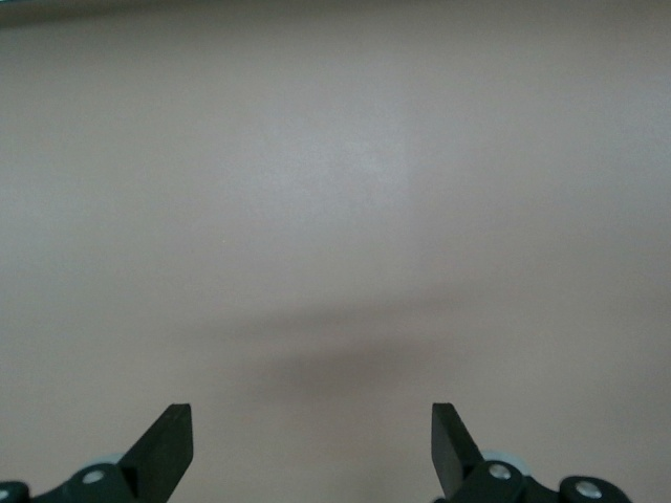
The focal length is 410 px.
range to the point at (291, 103) (mm)	562
direct distance the point at (291, 103)–the point at (652, 129) (mm)	509
true distance the point at (491, 465) to the point at (584, 341) (mm)	589
depth to the point at (491, 465) (mm)	106
the point at (652, 129) observed depth (mm)	568
viewer distance to the point at (453, 300) (mm)	588
the point at (318, 340) depth (mm)	591
